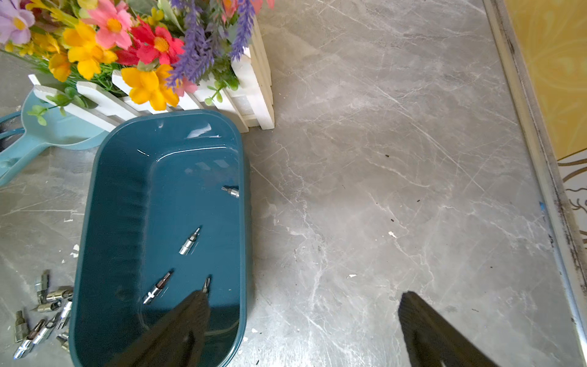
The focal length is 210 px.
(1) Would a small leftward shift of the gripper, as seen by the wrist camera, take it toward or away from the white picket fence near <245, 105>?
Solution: Toward.
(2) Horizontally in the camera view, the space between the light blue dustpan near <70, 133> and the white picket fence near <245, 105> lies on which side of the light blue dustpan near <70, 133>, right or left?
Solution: Right.
